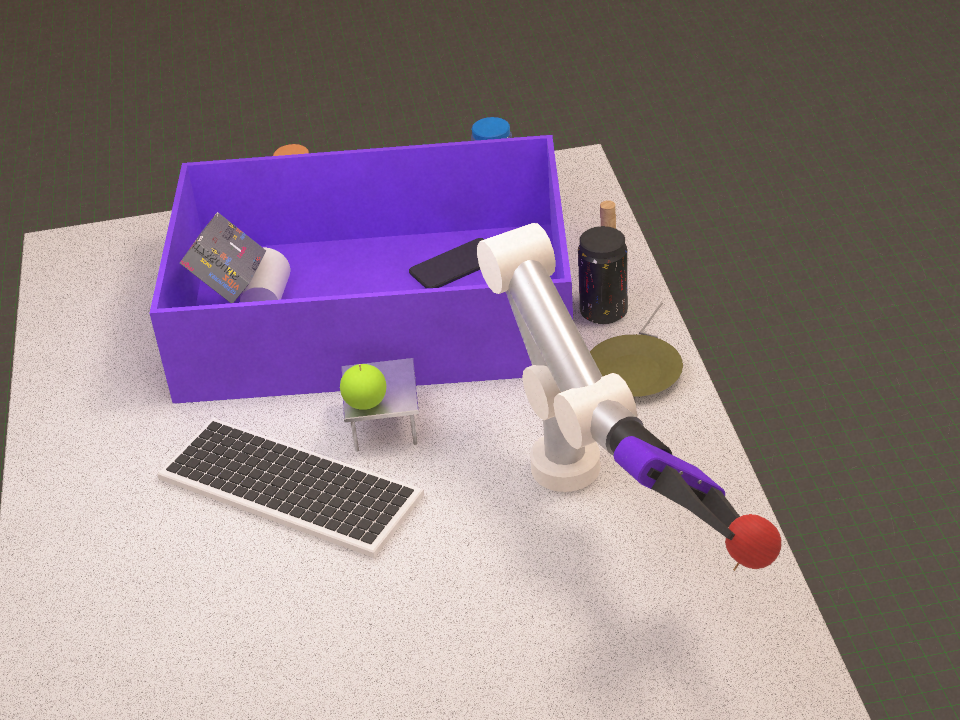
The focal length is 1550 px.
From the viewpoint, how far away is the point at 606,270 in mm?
2310

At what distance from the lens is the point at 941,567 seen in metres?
2.922

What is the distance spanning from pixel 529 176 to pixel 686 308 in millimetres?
1140

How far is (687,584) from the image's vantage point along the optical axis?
1960 mm

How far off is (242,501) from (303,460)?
10.7cm

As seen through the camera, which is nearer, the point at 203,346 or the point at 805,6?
the point at 203,346

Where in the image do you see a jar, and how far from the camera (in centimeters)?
(603, 275), 231.6 centimeters

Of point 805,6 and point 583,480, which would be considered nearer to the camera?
point 583,480

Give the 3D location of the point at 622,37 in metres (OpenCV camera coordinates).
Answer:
(0.425, -0.962, 4.624)

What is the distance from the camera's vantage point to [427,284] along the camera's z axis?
2.474 m

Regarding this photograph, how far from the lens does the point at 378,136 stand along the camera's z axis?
427.9cm

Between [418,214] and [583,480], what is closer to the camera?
[583,480]

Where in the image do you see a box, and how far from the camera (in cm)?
(224,258), 224.2 cm

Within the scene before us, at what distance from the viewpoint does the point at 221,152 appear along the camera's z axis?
14.010 ft

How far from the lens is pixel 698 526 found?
80.20 inches

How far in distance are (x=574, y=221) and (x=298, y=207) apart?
0.461m

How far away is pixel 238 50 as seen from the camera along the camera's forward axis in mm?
4728

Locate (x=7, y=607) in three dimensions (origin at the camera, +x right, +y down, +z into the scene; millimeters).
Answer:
(-613, 321, 2010)

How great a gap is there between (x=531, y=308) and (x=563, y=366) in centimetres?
9.3
